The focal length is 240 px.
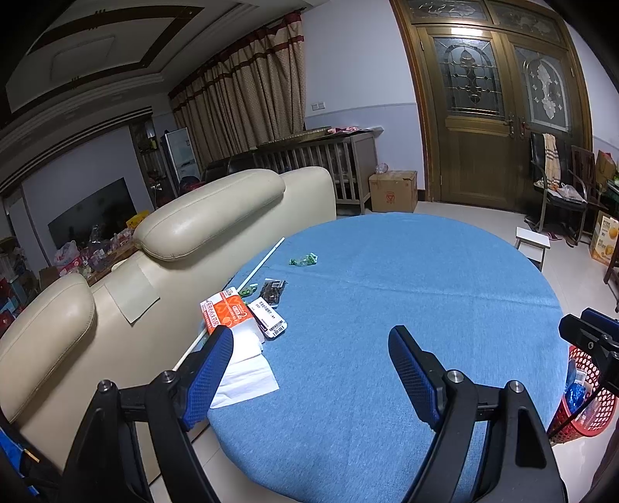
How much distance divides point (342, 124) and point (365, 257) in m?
2.384

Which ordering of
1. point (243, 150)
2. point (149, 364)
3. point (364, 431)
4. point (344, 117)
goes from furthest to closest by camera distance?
point (243, 150), point (344, 117), point (149, 364), point (364, 431)

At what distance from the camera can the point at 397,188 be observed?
2.090m

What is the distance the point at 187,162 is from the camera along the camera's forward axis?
3.438m

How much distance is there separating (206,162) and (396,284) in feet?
12.947

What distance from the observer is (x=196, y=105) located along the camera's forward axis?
2903mm

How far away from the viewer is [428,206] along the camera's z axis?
230.5cm

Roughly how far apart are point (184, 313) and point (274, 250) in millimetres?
338

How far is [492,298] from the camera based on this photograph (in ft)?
1.252

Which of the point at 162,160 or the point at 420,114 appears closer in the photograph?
the point at 420,114

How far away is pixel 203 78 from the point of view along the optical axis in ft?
8.339

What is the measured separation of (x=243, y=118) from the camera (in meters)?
2.780

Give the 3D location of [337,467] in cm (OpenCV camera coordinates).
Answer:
(3.6, 25.4, 21.7)

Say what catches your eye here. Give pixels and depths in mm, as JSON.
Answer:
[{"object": "white barcoded packet", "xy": [270, 323], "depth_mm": 447}, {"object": "long white stick", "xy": [256, 269], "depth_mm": 664}, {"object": "cream leather sofa", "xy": [173, 240], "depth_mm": 478}, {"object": "round blue table", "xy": [387, 310], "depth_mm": 439}, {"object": "dark packet", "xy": [272, 290], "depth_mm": 560}, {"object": "orange-white tissue pack", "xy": [226, 312], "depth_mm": 419}]

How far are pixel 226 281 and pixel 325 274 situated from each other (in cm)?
27.2

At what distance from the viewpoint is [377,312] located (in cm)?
43.9

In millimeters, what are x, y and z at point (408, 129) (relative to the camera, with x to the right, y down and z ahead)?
(1052, -1441, 2050)

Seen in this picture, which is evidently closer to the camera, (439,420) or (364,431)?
(439,420)
